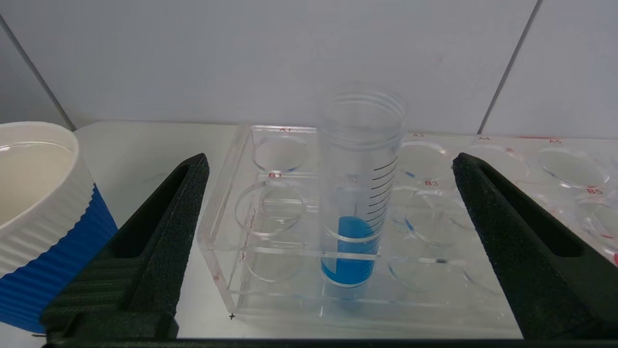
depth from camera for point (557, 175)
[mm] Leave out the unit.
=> 256
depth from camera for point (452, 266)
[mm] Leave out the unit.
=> 189
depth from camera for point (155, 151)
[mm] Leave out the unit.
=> 288
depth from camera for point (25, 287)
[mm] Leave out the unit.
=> 135
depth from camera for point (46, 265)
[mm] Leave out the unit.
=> 138
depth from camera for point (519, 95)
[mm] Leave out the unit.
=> 253
